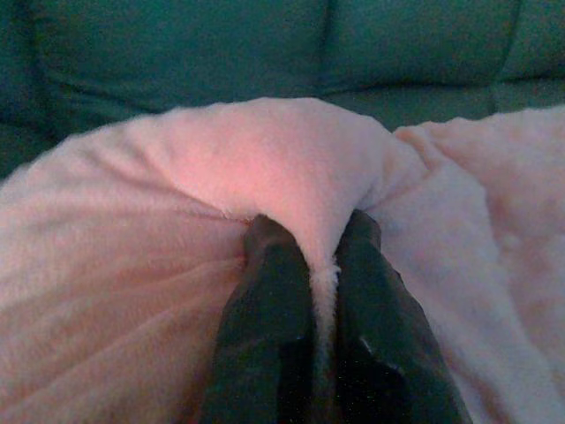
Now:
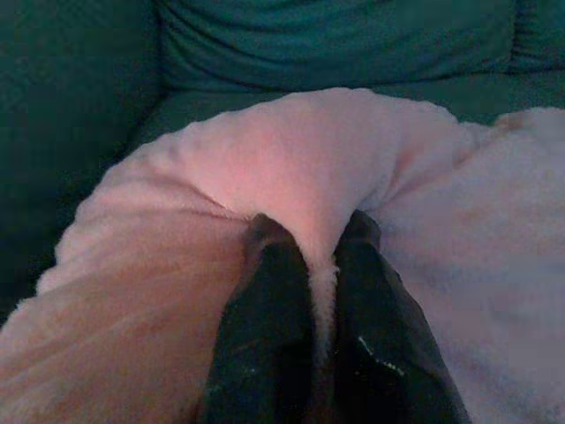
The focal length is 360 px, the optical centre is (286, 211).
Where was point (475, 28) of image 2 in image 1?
hidden
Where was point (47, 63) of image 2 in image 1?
out of view
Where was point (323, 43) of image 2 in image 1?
hidden
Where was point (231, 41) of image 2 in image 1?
hidden
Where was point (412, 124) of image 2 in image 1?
hidden
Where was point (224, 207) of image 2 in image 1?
moved
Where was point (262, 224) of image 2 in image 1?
on the gripper
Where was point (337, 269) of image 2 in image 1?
on the gripper
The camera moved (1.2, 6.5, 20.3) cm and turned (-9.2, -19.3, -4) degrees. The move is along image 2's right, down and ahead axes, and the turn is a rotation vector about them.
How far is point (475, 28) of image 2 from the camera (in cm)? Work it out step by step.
Same point in image 1: hidden, so can't triangulate
Estimated depth ≈ 46.5 cm
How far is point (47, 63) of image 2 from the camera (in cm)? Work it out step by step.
Same point in image 1: out of view, so can't triangulate
Estimated depth ≈ 26.5 cm
